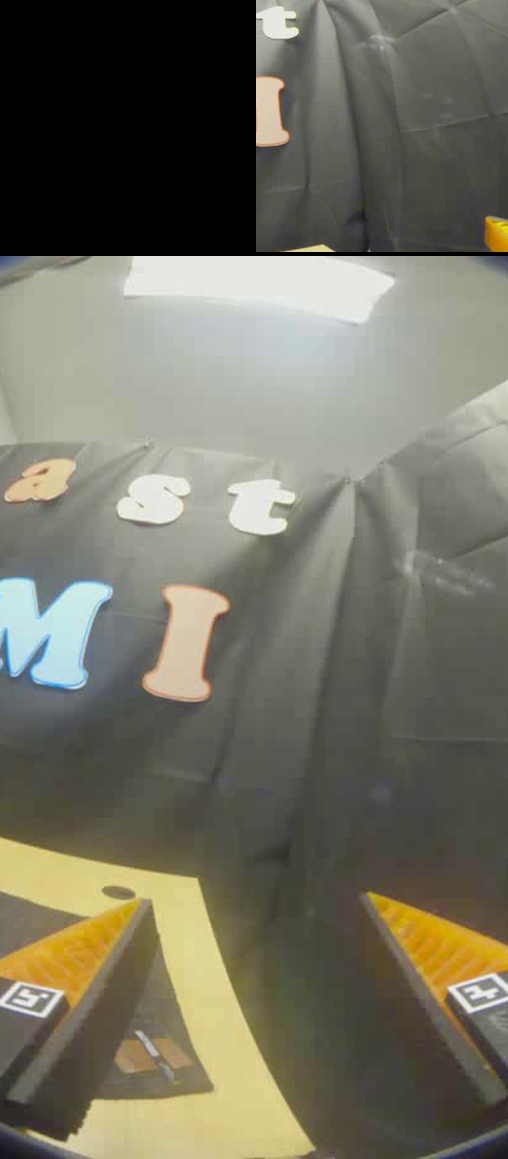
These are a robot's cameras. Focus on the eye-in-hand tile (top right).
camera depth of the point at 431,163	84.8 centimeters
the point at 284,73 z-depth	105.5 centimeters
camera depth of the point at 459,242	79.9 centimeters
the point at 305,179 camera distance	95.5 centimeters
